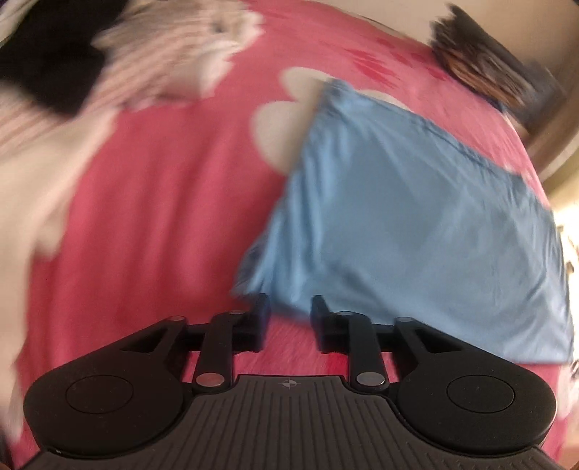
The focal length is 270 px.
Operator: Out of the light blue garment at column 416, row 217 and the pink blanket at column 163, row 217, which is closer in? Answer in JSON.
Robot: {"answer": "pink blanket"}
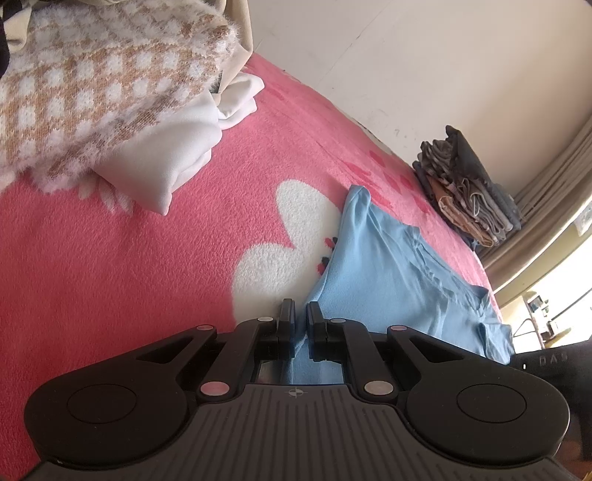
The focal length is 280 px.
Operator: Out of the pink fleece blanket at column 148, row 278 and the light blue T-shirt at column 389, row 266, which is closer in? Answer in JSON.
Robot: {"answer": "pink fleece blanket"}
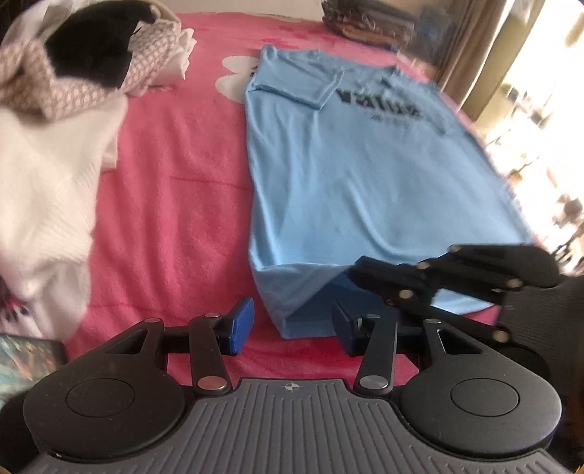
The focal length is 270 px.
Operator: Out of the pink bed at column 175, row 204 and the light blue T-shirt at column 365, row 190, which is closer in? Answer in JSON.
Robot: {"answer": "pink bed"}
